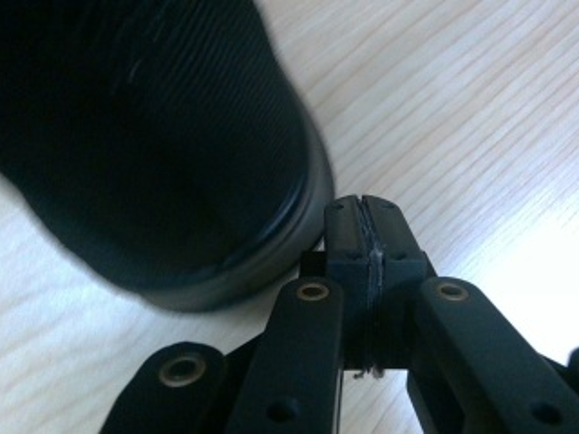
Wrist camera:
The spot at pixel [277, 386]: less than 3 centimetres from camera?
No.
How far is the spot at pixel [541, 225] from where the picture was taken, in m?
About 0.140 metres.
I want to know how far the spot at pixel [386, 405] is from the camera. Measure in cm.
About 13.4 centimetres.
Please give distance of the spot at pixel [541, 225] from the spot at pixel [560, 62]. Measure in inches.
About 2.8 inches.
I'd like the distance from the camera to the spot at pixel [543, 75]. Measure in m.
About 0.152 metres.
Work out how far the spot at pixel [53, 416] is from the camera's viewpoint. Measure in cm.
About 14.6 centimetres.
